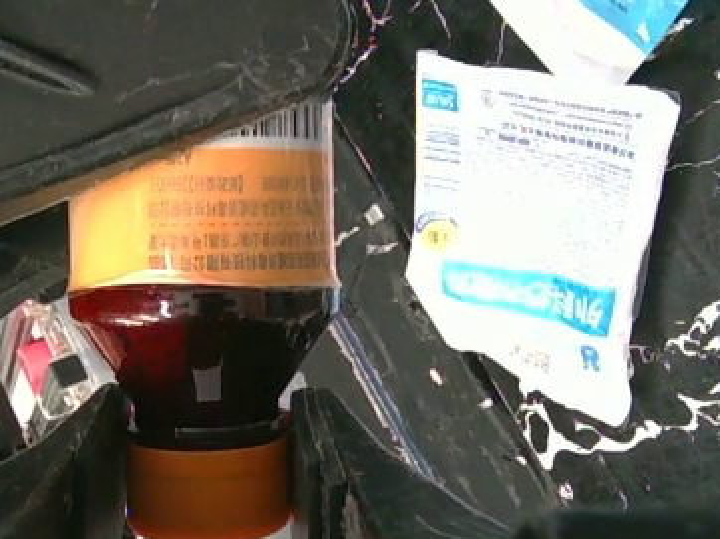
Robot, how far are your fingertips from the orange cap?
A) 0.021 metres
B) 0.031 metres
B
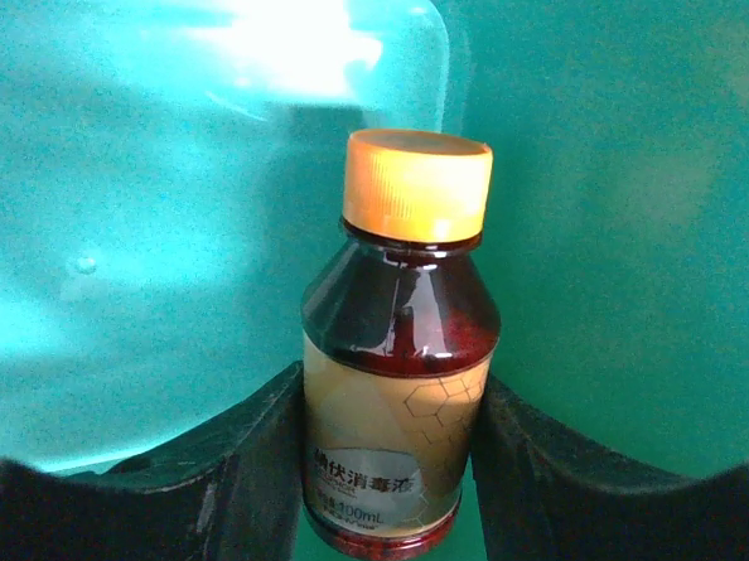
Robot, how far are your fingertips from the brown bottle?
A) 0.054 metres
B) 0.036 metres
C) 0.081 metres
A
